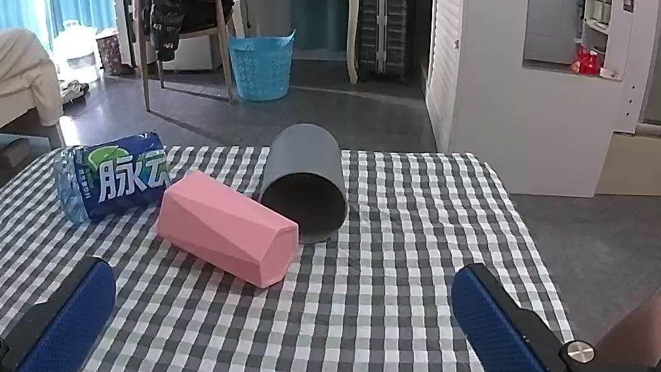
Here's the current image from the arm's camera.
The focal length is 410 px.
If the blue bottle at (105, 180) were tagged 'large' and the blue basket at (261, 61) tagged 'small', would the tags be wrong?
Answer:
yes
For an observer opposite the camera and looking at it, does the pink block at (207, 218) appear to the right of the blue bottle at (105, 180)?
Answer:
no
If this image had been mistakenly mirrored left-to-right, on which side of the blue bottle at (105, 180) would the pink block at (207, 218) appear, left or right?
Answer:
left
